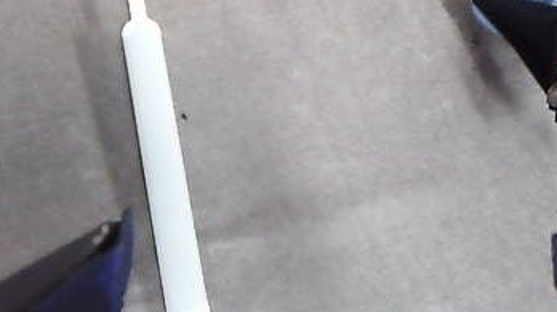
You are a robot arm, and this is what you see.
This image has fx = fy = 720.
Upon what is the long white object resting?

The long white object is resting on a grey surface.

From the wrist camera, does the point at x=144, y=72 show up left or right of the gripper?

left

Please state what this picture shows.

The picture shows a long, flat white object with a narrow neck lying on a grey surface, with dark gripper parts at the edges.

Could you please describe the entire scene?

A long white object, narrowing to a thin neck near the top, lies on a mottled grey surface. Dark blue gripper fingers appear at the lower left and upper right. A small dark speck is visible on the surface to the right of the white object.

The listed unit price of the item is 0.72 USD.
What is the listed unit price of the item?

0.72 USD

